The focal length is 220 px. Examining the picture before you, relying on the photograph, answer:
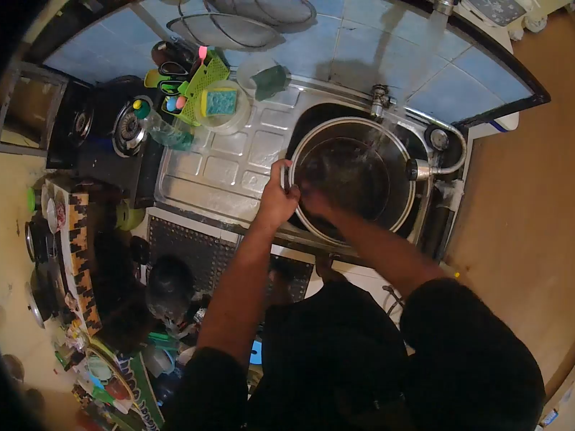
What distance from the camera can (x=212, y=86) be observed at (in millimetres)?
456

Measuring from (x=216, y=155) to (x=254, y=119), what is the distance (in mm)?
135

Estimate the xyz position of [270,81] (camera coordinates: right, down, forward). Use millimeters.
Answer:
(-46, -295, 426)

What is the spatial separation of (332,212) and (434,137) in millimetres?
358

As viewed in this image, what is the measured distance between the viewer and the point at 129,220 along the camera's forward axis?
1.214 meters

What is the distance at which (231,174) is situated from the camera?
55.2cm

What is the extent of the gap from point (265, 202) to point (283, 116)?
25.3 centimetres

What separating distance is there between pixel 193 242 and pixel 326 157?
1.044 meters

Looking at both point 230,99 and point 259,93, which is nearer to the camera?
point 259,93

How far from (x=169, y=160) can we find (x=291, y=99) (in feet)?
1.218

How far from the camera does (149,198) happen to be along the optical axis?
540mm

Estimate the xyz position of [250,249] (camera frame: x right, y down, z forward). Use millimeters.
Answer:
(-63, 59, 375)

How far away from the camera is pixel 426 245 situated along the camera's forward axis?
0.480m

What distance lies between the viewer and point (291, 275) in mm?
1273

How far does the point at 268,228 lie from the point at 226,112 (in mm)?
330

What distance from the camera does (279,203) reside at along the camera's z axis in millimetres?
416

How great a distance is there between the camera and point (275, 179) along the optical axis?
17.22 inches

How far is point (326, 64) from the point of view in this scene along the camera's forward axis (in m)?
0.406

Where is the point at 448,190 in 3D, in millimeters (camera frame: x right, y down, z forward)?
(375, -60, 420)
